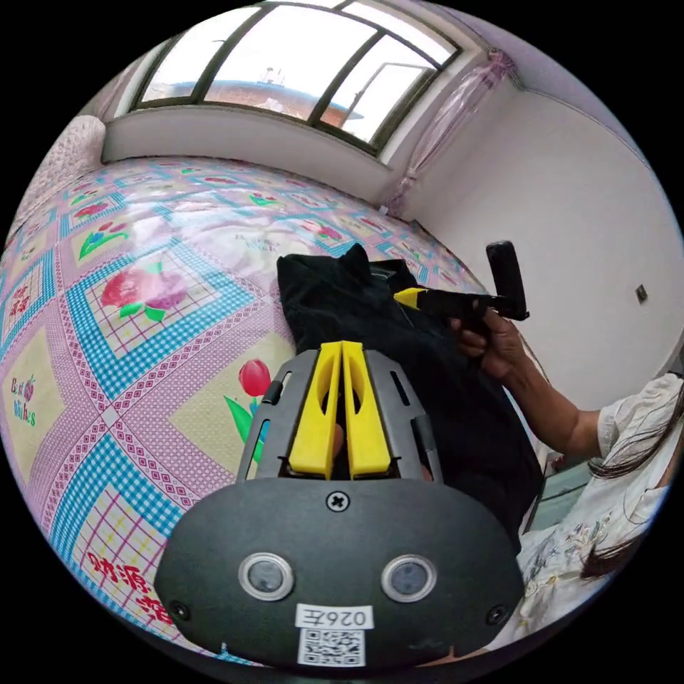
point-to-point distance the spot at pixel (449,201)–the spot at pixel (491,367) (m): 1.92
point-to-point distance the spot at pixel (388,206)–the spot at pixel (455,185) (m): 0.69
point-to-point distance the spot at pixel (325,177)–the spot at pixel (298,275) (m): 1.45
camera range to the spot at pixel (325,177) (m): 1.20
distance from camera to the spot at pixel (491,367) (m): 0.23
